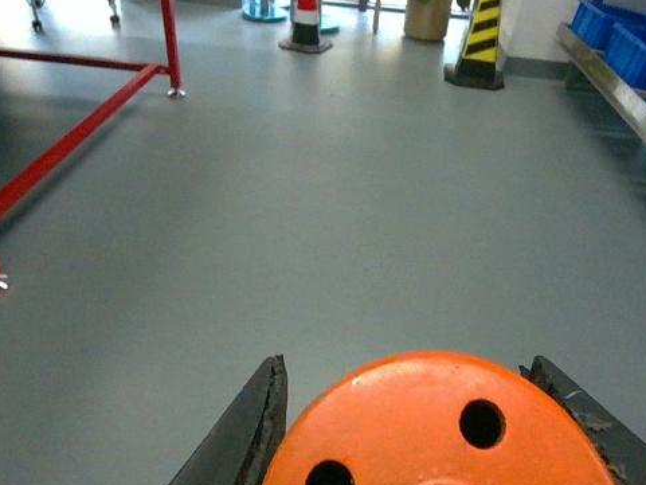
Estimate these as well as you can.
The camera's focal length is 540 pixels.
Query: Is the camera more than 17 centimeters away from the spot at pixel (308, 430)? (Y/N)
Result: N.
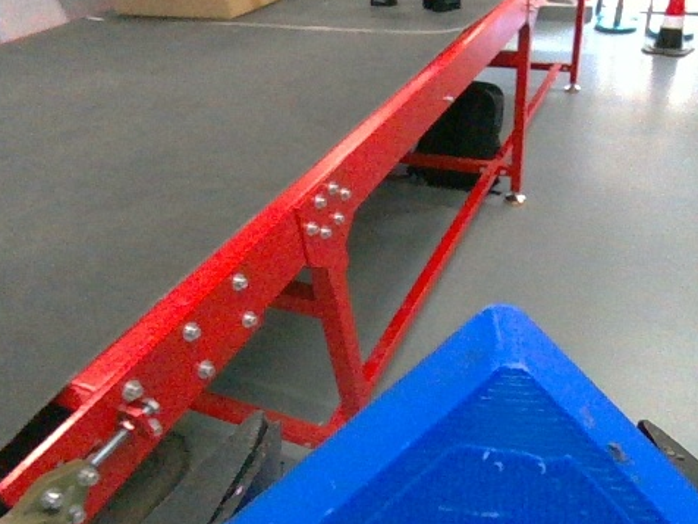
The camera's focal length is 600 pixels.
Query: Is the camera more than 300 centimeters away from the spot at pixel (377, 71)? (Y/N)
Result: N.
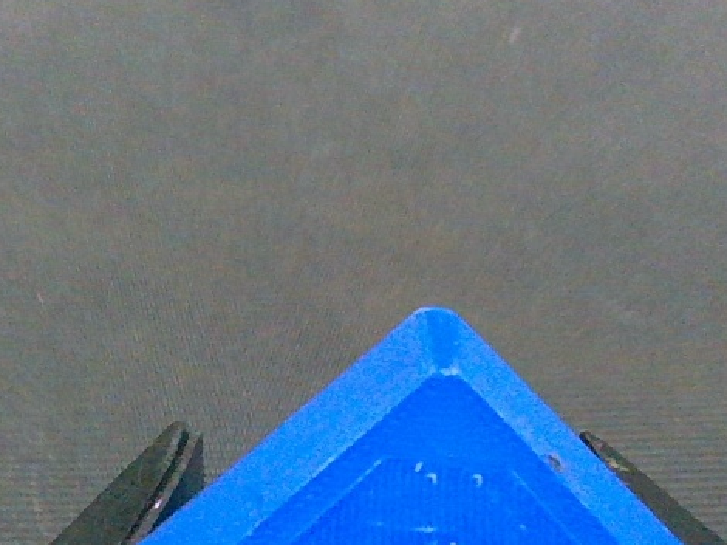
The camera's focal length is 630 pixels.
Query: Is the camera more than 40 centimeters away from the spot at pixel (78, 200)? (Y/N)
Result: N.
